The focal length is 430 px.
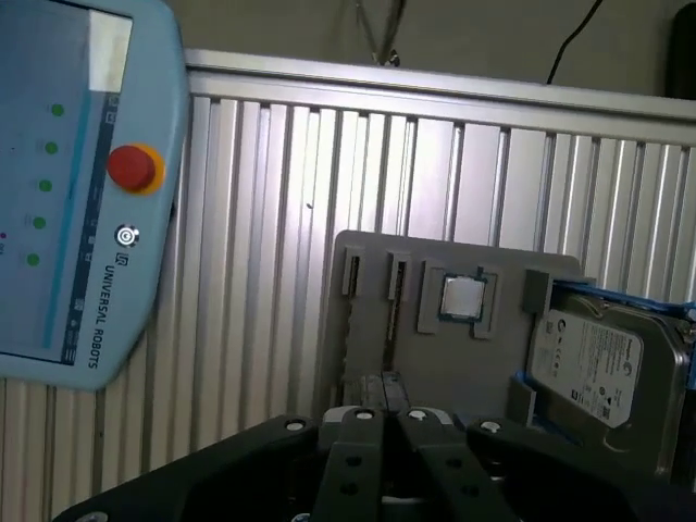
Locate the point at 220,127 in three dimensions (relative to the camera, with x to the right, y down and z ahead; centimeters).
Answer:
(-10.3, -11.1, 34.3)

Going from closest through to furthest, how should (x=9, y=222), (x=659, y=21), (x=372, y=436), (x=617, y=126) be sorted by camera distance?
(x=372, y=436)
(x=9, y=222)
(x=617, y=126)
(x=659, y=21)

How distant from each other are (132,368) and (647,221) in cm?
45.6

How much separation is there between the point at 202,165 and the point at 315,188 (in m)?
0.093

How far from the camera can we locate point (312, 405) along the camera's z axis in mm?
358

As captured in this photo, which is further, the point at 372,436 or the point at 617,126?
the point at 617,126

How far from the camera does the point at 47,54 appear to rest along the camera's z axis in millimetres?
304

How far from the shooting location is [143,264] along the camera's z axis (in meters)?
0.318

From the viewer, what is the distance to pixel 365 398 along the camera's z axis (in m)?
0.135

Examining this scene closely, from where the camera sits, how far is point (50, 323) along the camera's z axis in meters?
0.322

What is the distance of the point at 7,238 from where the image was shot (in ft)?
1.033

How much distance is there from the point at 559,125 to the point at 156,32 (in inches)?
12.69

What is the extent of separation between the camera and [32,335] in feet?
1.055

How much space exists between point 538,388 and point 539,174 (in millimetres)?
175

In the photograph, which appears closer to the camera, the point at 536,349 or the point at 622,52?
the point at 536,349

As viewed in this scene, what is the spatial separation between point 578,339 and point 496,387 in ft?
0.300

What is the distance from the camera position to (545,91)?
351mm

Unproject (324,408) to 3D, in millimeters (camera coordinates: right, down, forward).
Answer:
(-20, 117, 355)

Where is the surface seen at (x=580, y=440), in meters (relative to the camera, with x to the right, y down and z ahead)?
(0.154, 0.117, 0.284)

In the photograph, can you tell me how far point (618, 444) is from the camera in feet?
0.824

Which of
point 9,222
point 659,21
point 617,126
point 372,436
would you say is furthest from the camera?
point 659,21

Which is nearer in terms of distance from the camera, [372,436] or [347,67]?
[372,436]

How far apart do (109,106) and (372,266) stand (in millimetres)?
229
